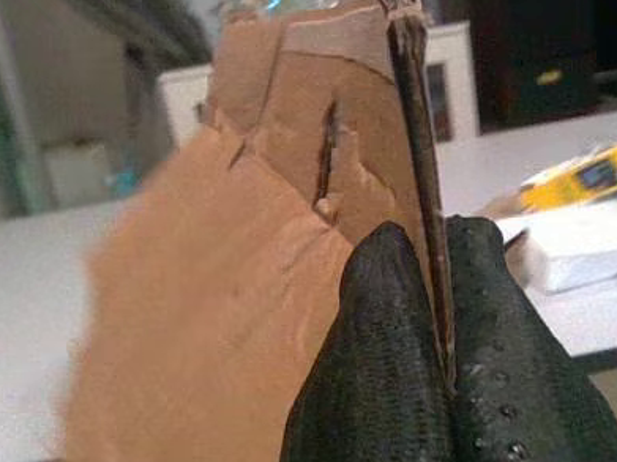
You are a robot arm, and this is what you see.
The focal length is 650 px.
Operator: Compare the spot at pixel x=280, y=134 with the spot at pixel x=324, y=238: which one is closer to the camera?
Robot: Checking the spot at pixel x=280, y=134 against the spot at pixel x=324, y=238, the one with less depth is the spot at pixel x=324, y=238.
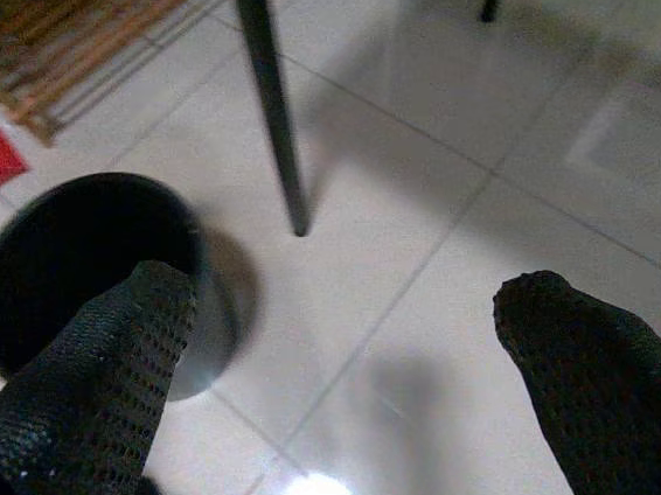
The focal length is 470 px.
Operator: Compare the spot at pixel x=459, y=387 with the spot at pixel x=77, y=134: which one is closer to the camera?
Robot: Checking the spot at pixel x=459, y=387 against the spot at pixel x=77, y=134, the one with less depth is the spot at pixel x=459, y=387.
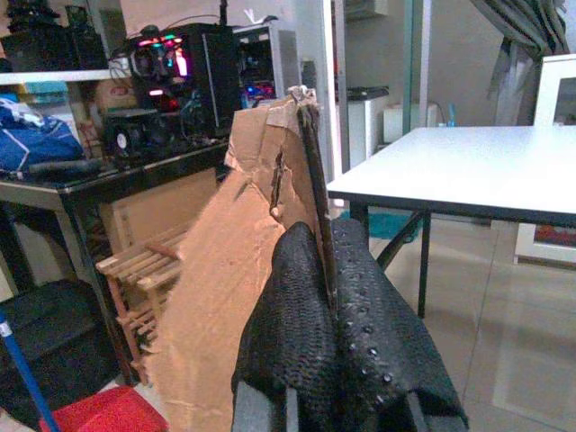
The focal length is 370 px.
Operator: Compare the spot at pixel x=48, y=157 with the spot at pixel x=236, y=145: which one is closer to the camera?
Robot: Checking the spot at pixel x=48, y=157 against the spot at pixel x=236, y=145, the one with less depth is the spot at pixel x=236, y=145.
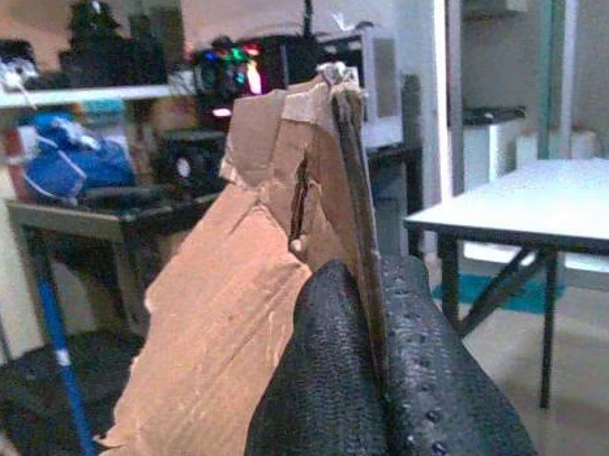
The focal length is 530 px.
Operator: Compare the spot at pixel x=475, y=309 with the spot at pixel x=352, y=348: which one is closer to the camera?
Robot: Checking the spot at pixel x=475, y=309 against the spot at pixel x=352, y=348, the one with less depth is the spot at pixel x=352, y=348.
